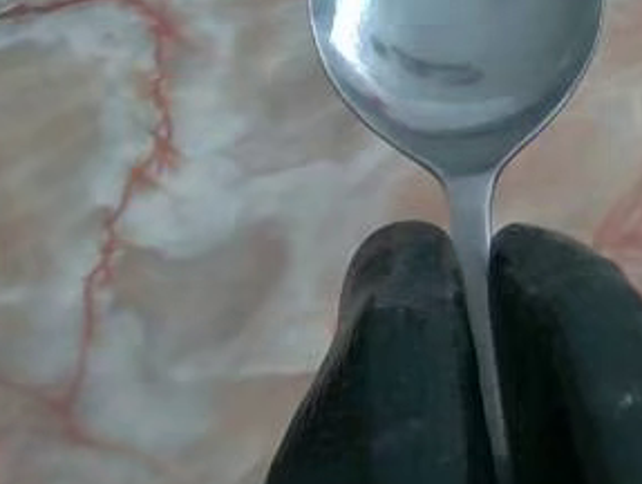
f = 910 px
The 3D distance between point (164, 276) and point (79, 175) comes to 8.8 centimetres.
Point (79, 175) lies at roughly 38.8 centimetres from the camera.
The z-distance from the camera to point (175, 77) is 43.1 centimetres.
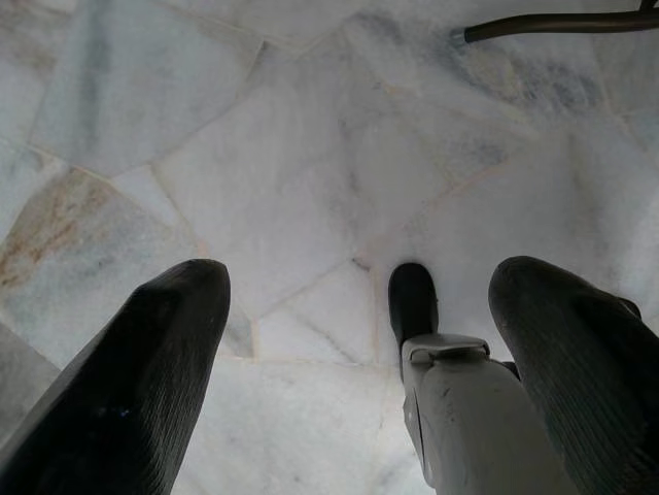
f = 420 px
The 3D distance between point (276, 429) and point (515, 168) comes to 56.1 centimetres.
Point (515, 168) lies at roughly 64.4 centimetres from the camera.
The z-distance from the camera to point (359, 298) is 67.1 centimetres.
